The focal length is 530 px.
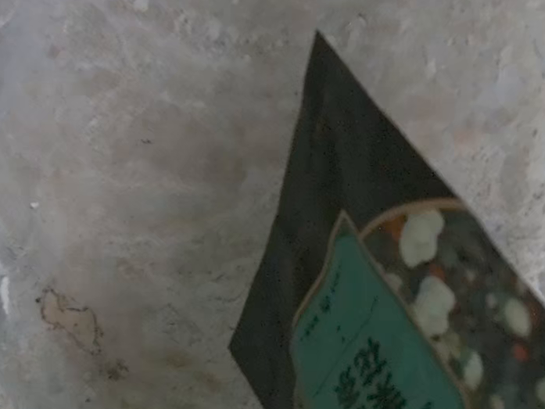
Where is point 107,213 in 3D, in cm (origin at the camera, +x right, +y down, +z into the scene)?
(-4.6, 0.4, 17.5)

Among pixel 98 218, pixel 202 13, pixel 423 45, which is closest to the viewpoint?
pixel 423 45

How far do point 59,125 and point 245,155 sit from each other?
0.219 feet

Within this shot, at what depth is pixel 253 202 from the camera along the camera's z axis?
14.6 cm

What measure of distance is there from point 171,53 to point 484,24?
86mm

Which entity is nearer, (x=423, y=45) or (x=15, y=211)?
(x=423, y=45)

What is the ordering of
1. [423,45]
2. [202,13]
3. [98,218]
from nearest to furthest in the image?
[423,45] < [202,13] < [98,218]

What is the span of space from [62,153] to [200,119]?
0.05m

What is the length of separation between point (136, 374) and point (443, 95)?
118mm

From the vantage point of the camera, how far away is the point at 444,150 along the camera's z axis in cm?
11.7

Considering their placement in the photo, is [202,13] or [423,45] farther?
[202,13]

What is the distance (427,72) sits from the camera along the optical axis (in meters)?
0.12

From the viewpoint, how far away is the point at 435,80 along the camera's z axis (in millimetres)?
120

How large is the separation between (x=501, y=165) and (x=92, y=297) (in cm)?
12.9

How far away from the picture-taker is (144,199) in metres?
0.17

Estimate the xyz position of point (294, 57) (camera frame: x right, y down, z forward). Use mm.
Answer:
(7, -33, 140)

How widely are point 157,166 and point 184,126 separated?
14 millimetres

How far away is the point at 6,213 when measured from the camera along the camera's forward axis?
19.9cm

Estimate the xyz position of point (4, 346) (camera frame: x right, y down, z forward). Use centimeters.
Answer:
(-8.7, 4.6, 20.2)

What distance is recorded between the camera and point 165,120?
0.16 meters

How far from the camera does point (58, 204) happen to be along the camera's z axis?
18.6cm

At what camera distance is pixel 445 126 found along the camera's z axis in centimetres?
11.8
